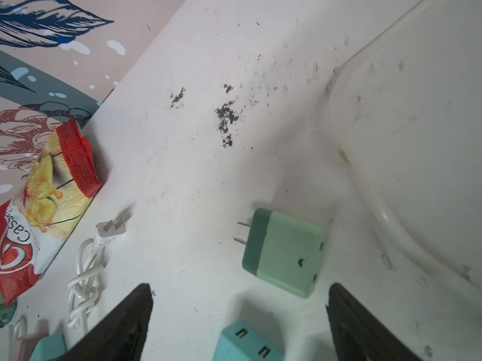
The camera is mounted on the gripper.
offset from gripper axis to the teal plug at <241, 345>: 0.2 centimeters to the right and 5.9 centimeters down.
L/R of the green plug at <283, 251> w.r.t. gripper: Right.
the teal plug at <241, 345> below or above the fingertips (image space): Below.
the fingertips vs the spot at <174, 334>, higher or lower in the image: Higher.
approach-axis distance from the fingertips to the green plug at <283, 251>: 2.9 centimeters.
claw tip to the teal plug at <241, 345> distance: 6.0 centimeters.
